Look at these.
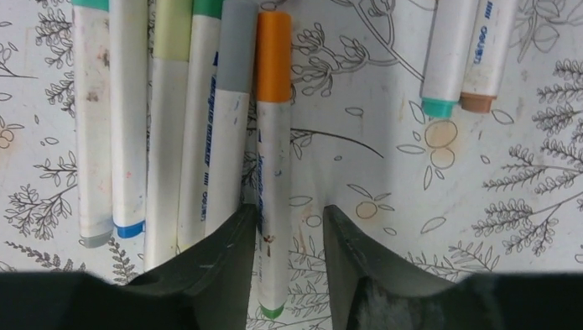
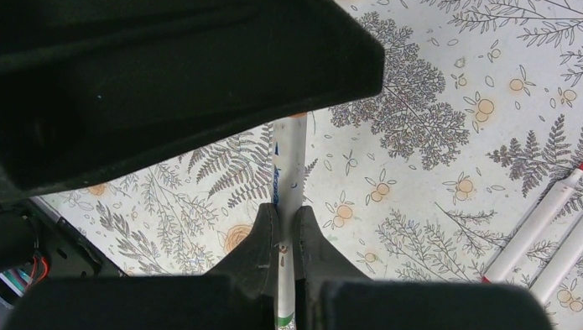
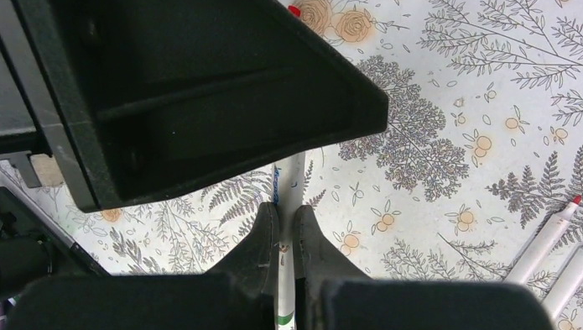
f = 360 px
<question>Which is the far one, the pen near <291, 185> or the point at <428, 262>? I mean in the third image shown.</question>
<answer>point at <428, 262></answer>
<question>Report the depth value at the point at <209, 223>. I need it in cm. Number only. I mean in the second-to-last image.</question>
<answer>33.9</answer>
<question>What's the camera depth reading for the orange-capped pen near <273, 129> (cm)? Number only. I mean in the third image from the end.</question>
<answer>13.3</answer>
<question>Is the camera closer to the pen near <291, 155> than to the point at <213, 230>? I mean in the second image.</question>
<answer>yep</answer>
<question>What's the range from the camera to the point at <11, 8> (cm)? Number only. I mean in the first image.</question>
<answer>13.1</answer>
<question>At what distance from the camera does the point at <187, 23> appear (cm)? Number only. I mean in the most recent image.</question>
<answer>8.5</answer>
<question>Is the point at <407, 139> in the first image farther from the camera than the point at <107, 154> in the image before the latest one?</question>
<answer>yep</answer>
